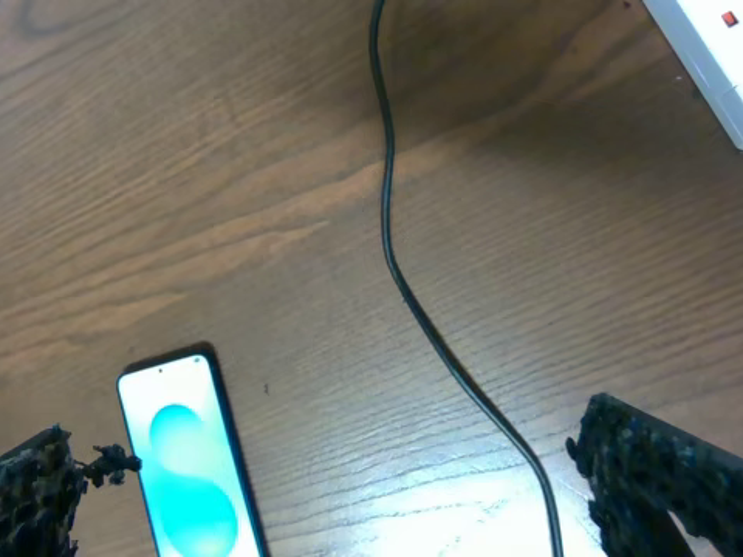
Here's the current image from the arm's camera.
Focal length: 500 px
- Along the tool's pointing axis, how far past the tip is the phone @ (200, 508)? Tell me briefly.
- Approximately 6.1in.
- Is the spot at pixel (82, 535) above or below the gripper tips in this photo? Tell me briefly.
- In the photo, the spot at pixel (82, 535) is below the gripper tips.
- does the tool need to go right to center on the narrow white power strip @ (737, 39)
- yes
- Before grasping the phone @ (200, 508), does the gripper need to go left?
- yes
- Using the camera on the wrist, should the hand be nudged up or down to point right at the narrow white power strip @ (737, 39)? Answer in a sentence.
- It has to go up to point at the narrow white power strip @ (737, 39).
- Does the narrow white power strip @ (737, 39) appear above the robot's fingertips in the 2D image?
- Yes.
